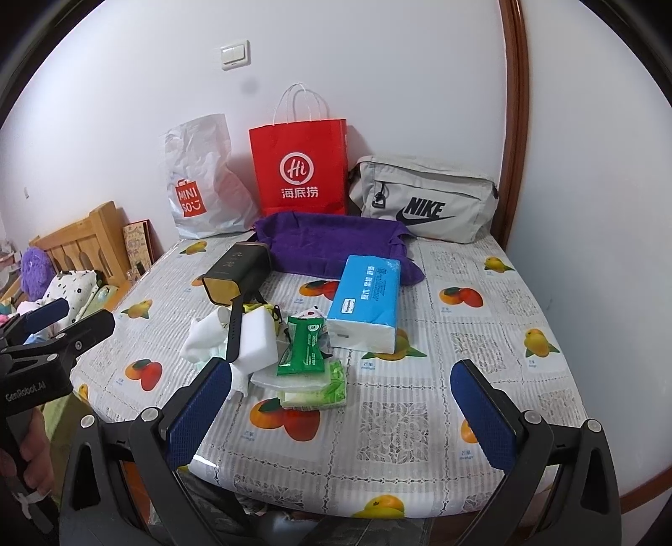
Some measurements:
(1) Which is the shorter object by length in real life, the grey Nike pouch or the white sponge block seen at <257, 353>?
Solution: the white sponge block
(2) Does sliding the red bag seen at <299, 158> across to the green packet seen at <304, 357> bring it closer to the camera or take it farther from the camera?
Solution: closer
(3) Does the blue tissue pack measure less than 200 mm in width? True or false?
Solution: true
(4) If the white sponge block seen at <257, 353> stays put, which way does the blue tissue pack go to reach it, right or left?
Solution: left
